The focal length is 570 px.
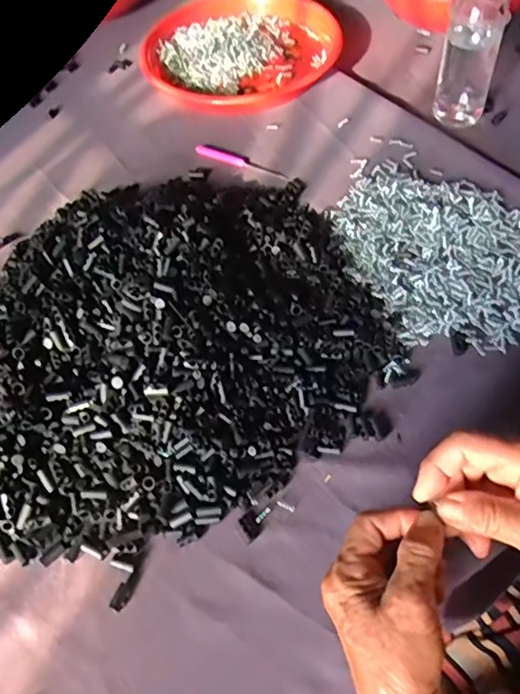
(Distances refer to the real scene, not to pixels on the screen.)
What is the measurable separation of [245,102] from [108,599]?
0.551 metres

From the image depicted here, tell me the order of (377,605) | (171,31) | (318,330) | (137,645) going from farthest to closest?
(171,31), (318,330), (137,645), (377,605)

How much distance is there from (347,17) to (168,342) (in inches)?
24.73

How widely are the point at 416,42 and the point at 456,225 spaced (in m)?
0.367

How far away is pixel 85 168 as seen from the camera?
647 millimetres

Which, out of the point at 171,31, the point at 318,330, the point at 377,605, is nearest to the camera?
the point at 377,605

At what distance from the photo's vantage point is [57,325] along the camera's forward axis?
47.5cm

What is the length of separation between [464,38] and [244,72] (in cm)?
26.7

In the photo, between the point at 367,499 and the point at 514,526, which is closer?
the point at 514,526

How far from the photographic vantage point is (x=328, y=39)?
29.14 inches

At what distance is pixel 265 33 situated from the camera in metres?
0.759

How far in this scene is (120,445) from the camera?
1.398 ft

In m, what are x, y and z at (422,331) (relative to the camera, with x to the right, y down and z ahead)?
(0.142, -0.014, 0.493)

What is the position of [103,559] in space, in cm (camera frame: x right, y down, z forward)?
(-11.0, 15.0, 40.8)

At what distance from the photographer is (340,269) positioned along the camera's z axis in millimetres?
523

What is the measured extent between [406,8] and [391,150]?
268mm

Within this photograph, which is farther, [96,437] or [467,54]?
[467,54]

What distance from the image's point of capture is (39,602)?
39.8 centimetres

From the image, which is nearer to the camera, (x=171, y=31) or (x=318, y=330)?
(x=318, y=330)

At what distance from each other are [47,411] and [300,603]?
0.236 m

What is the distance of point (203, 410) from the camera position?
42.7cm

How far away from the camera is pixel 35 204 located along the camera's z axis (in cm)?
62.5

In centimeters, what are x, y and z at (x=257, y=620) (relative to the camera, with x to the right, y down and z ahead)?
(-0.1, 18.3, 38.4)
